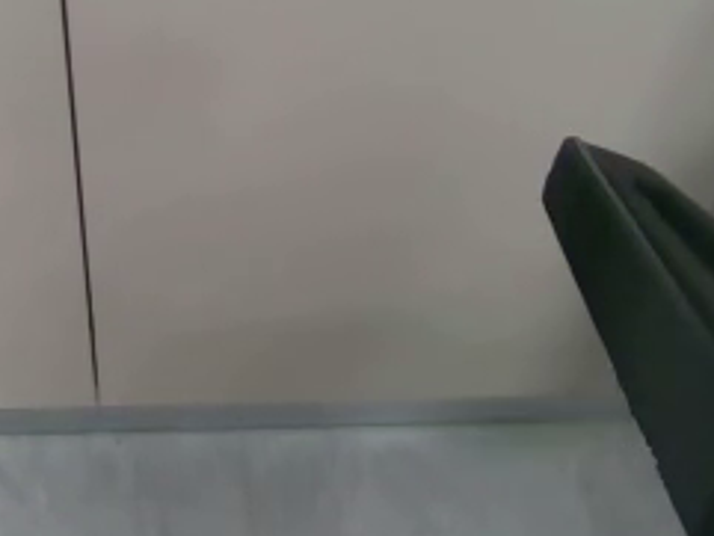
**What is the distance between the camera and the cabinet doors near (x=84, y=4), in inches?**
Looking through the camera, the cabinet doors near (x=84, y=4) is about 16.8 in away.

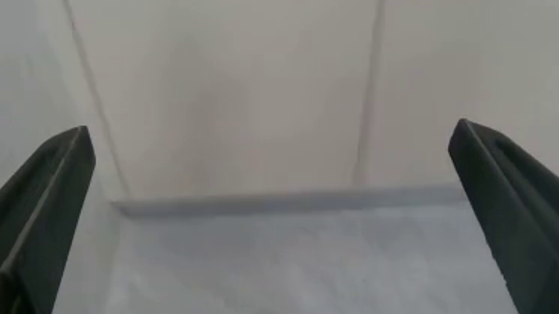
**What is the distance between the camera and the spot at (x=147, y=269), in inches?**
Looking through the camera, the spot at (x=147, y=269) is about 30.9 in away.

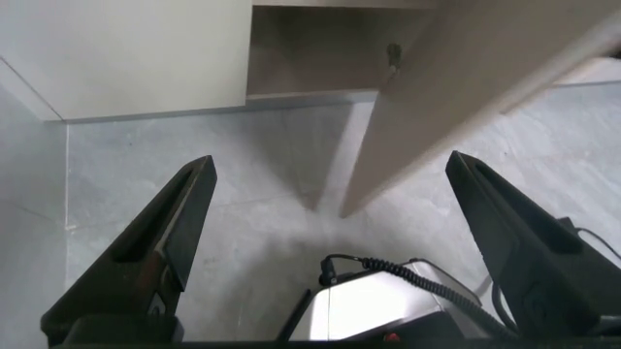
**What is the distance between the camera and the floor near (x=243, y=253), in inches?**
Looking through the camera, the floor near (x=243, y=253) is about 29.6 in away.

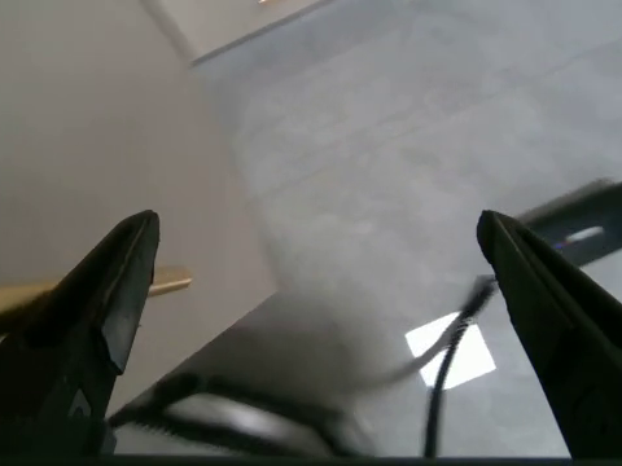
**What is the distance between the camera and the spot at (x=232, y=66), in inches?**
Looking through the camera, the spot at (x=232, y=66) is about 28.4 in away.

